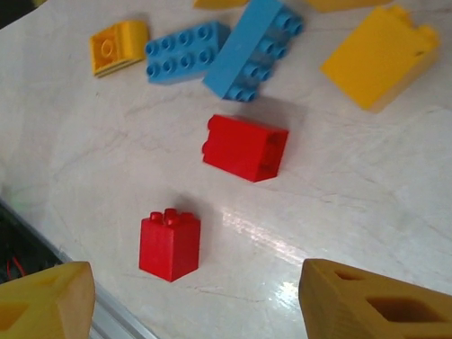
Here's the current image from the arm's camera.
With only rightward moves allowed in the camera's view, which of the yellow-orange lego at column 385, row 55 or the red lego at column 244, row 147 should be moved to close the gap between them? Format: JSON

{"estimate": "the red lego"}

With the camera turned upside down around its lens axis, which side of the yellow-orange lego at column 385, row 55 would the red lego at column 244, row 147 be on, left or right? Format: JSON

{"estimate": "right"}

